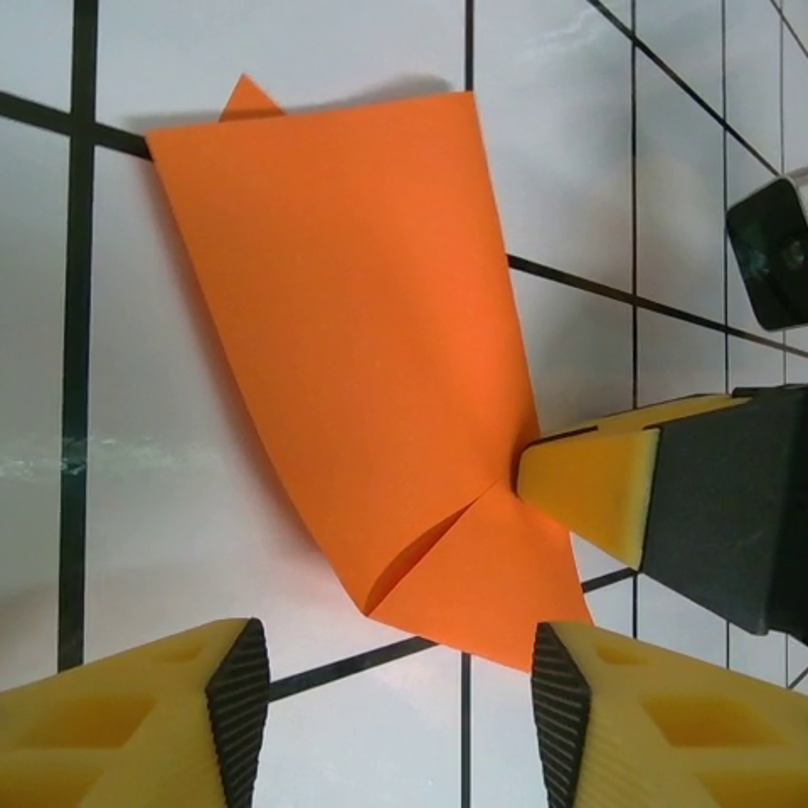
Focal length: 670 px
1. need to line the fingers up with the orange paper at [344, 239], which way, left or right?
Left.
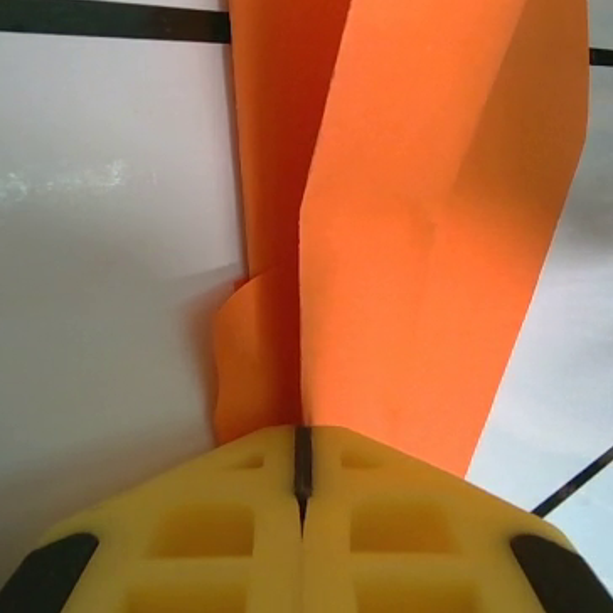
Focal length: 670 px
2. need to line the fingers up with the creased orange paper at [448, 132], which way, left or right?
Right.
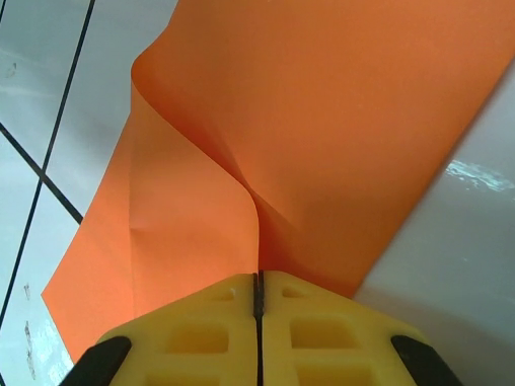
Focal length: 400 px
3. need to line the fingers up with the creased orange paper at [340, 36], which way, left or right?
Right.
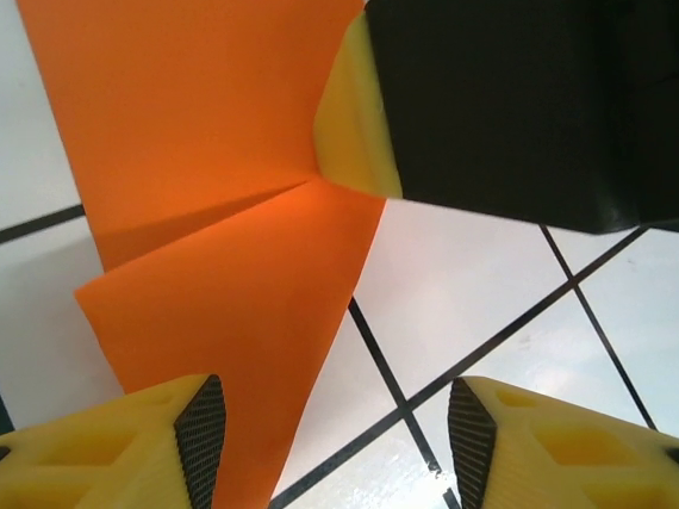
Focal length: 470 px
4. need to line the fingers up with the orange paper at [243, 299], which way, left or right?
Left.
